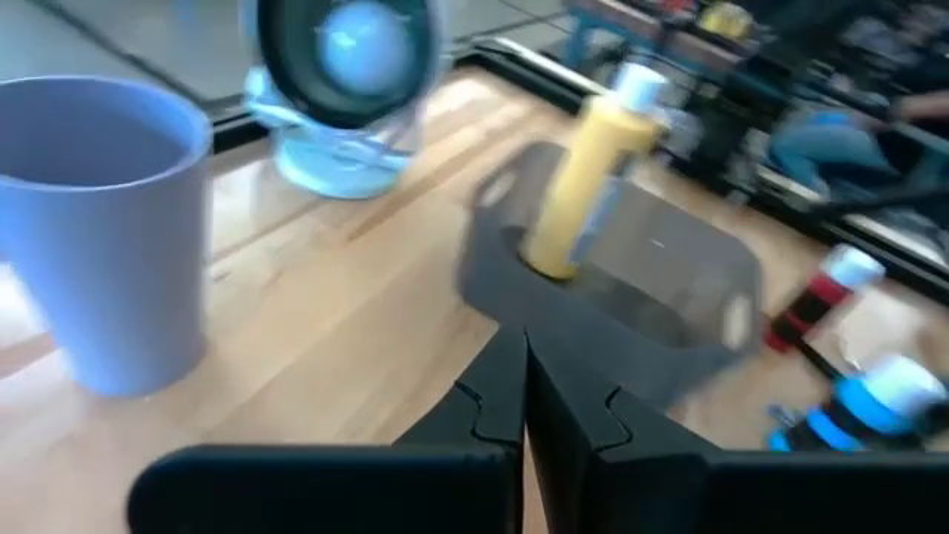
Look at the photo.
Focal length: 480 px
the white cap @ (641,82) depth estimate = 30 centimetres.
the cup @ (104,138) depth estimate = 20 centimetres.
the grey tray @ (654,316) depth estimate = 41 centimetres.
finger alignment to the cup @ (104,138) = Left: 17 centimetres, then up: 4 centimetres.
left or right the white cap @ (641,82) = Right.
lateral move to align with the grey tray @ (654,316) = Right: 14 centimetres.
the white cap @ (641,82) above/below tool axis (wrist cam) = Up: 6 centimetres.
